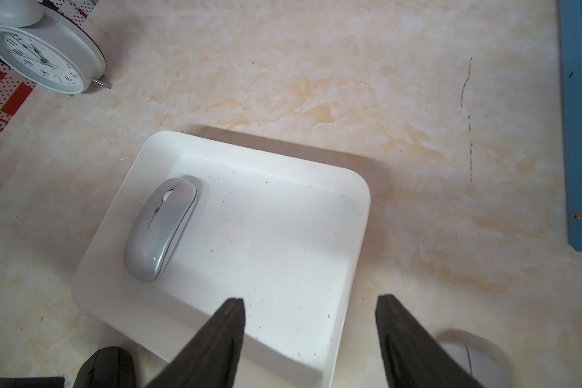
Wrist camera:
(1) how far forward along the gripper's pointing direction is the mouse at pixel column 162, row 219 relative to the finger tips
Report lengths in millimeters. Just the number.
Solution: 140
(2) How far laterally do the gripper fingers have to travel to be aligned with the mouse at pixel column 162, row 219 (millimeters)? Just the number. Count right as positive.
Solution: -160
